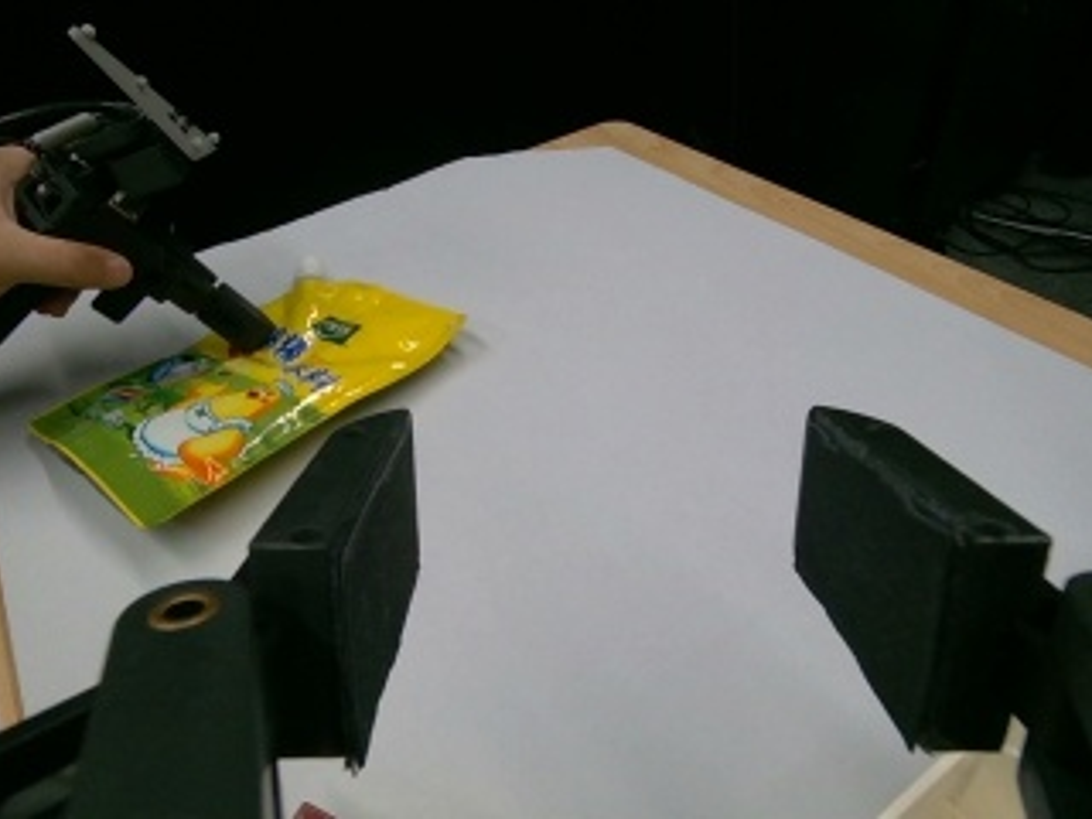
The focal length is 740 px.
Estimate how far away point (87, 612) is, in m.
0.32
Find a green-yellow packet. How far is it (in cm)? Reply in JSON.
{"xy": [172, 428], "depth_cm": 37.2}
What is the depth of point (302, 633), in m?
0.07
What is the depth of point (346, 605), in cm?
6.9
